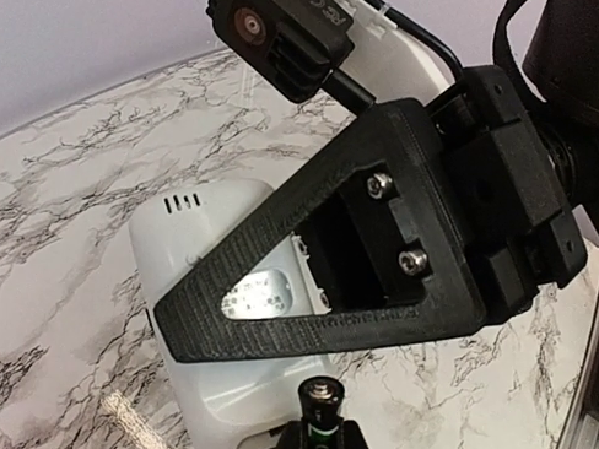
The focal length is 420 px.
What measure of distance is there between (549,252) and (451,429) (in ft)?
0.855

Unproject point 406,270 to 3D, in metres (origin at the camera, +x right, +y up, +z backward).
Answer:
(0.027, -0.012, -0.101)

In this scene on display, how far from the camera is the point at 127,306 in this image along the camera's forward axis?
0.328 metres

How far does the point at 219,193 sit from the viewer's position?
0.110m

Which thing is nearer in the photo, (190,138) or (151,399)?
(151,399)

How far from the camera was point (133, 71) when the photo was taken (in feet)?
1.987

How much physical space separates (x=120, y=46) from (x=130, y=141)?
7.98 inches

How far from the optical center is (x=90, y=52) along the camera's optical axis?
1.720ft

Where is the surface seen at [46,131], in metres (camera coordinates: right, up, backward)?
(-0.336, 0.121, -0.470)

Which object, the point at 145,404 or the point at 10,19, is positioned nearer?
the point at 145,404

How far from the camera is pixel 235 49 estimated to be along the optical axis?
0.145 metres

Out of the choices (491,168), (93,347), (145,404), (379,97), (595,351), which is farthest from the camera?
(595,351)

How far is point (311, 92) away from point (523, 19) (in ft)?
1.569

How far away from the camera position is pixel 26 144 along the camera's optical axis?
1.468ft

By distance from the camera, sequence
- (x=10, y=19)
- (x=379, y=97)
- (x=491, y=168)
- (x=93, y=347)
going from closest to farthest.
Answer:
(x=491, y=168) → (x=379, y=97) → (x=93, y=347) → (x=10, y=19)

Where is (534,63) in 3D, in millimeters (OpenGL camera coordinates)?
(92, 64, -136)

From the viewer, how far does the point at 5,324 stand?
0.291 metres

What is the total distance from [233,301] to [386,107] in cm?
6.3

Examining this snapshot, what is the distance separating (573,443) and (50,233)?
1.769ft

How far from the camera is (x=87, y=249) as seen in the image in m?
0.360

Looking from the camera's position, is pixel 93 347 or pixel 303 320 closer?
pixel 303 320

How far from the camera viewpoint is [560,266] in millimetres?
92

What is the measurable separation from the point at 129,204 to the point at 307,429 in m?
0.376
